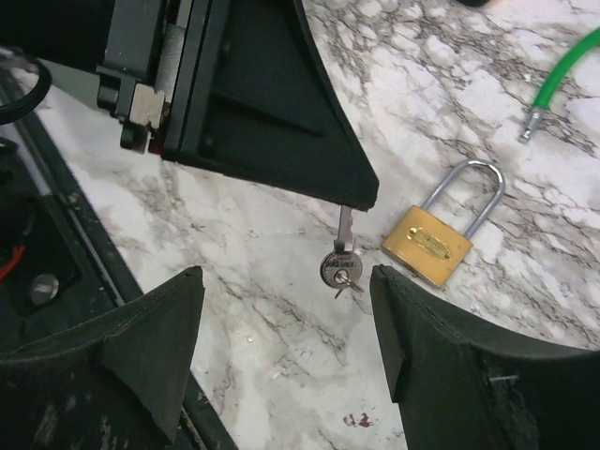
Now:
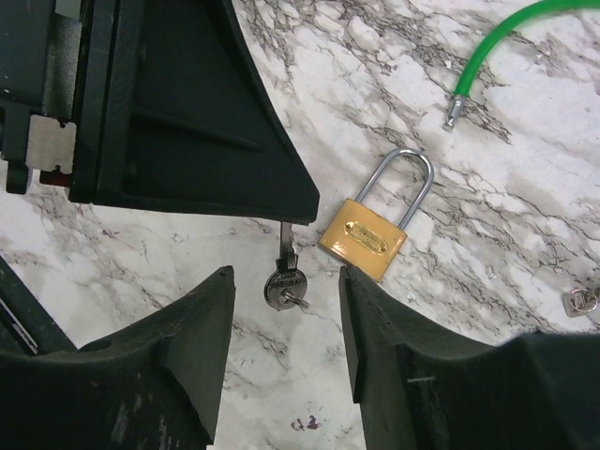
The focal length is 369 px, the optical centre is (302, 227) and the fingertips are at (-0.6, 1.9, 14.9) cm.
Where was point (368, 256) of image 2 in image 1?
[431, 262]
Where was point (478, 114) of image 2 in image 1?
[559, 127]
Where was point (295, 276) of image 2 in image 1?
[350, 259]
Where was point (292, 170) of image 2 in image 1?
[351, 155]
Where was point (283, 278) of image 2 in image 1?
[339, 259]
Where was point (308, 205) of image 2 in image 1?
[367, 190]
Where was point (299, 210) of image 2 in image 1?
[357, 193]
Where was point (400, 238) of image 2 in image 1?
[466, 247]
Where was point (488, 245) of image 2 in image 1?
[565, 261]
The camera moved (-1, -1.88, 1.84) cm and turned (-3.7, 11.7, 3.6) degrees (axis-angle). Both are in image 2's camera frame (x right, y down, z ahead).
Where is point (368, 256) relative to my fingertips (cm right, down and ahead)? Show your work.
Match in image 1: (431, 262)
Lens distortion: small
With the camera's turn undone = (431, 262) rotated by (3.7, -11.7, -3.6) degrees = (352, 231)
Parallax in y = 231 - 256 = -25 px
Pixels from centre = 231 - 227 = 4 px
Depth = (focal length × move down - pixels from centre × move ahead) / parallax = (369 × (-1.88) - 4 × 1.84) / (-25) = (-693.72 - 7.36) / (-25) = -701.08 / (-25) = 28.0 cm
Right of the camera = (x - centre x) × depth / focal length = (368 - 302) × 28.0 / 369 = 5.0 cm
Down from the camera = (y - centre y) × depth / focal length = (256 - 227) × 28.0 / 369 = 2.2 cm
Offset = (right, down, depth) - fingertips = (5.0, 2.2, 28.0) - (-0.6, 1.9, 14.9) = (5.6, 0.3, 13.1) cm
If I closed now, would that point be between the fingertips? no
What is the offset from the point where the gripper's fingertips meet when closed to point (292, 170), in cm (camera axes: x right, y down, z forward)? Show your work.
Match in image 1: (351, 155)
Lens distortion: small
With the camera's turn undone = (351, 155) rotated by (3.7, -11.7, -3.6) degrees = (270, 130)
Parallax in y = 130 - 170 = -40 px
Pixels from centre = 130 - 227 = -97 px
Depth = (focal length × move down - pixels from centre × move ahead) / parallax = (369 × (-1.88) - (-97) × 1.84) / (-40) = (-693.72 - (-178.48)) / (-40) = -515.24 / (-40) = 12.9 cm
Right of the camera = (x - centre x) × depth / focal length = (292 - 302) × 12.9 / 369 = -0.3 cm
Down from the camera = (y - centre y) × depth / focal length = (170 - 227) × 12.9 / 369 = -2.0 cm
Offset = (right, down, depth) - fingertips = (-0.3, -2.0, 12.9) - (-0.6, 1.9, 14.9) = (0.3, -3.9, -2.0) cm
If I closed now, would that point be between the fingertips? no
